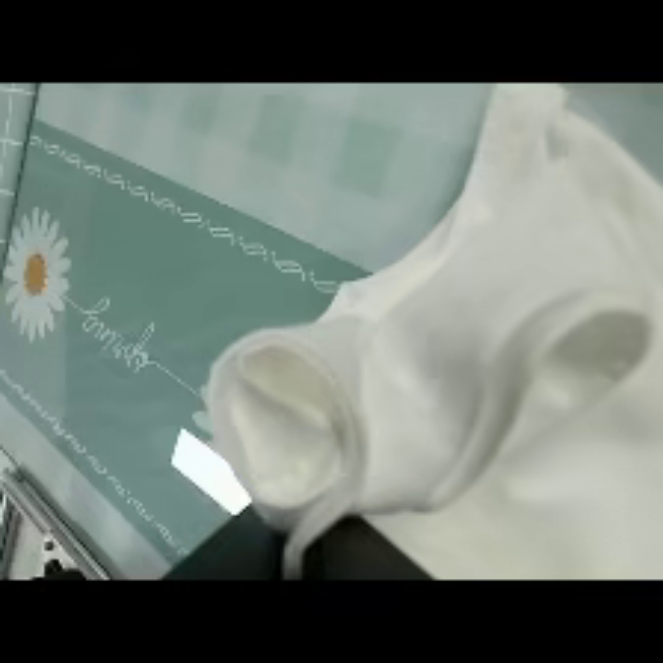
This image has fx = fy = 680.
What's the camera depth reading for the point at 492,196?
a. 343 millimeters
b. 203 millimeters
Answer: a. 343 millimeters
I'd like the distance from the camera to the point at 498,105.
a. 552 millimeters
b. 342 millimeters
Answer: b. 342 millimeters
Is it the point at 335,531 or the point at 421,110 that's farther from the camera?
a. the point at 421,110
b. the point at 335,531
Answer: a. the point at 421,110
Let me know the depth of the point at 395,190.
a. 389 millimeters
b. 1358 millimeters
c. 591 millimeters
d. 896 millimeters
Answer: a. 389 millimeters
what is the distance from camera to the point at 19,241 minus the distance to the point at 516,164
a. 345 millimeters
b. 182 millimeters
Answer: a. 345 millimeters
Next, the distance between the point at 395,190 and the point at 421,110.
a. 92 millimeters
b. 45 millimeters
Answer: b. 45 millimeters
